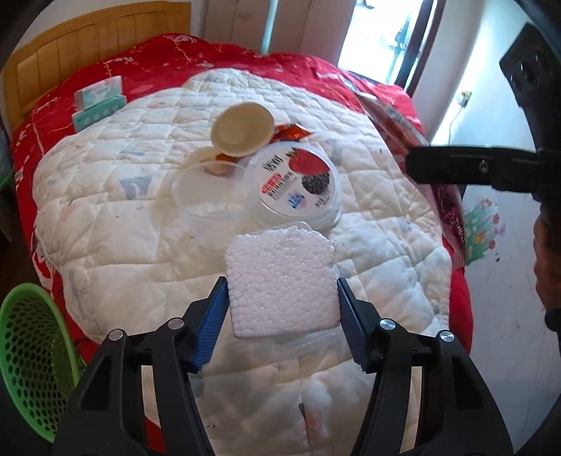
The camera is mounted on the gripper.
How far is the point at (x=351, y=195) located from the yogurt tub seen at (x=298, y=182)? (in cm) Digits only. 10.0
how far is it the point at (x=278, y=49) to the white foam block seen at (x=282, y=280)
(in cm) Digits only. 219.0
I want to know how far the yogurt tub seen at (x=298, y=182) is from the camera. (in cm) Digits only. 18.6
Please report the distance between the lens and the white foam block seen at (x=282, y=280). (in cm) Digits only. 11.1
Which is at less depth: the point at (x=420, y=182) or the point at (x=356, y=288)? point at (x=420, y=182)
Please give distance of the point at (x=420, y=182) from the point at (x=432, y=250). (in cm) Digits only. 16.4
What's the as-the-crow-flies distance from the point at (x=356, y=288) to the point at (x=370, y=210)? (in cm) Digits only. 12.2
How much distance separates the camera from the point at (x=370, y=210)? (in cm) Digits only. 24.9
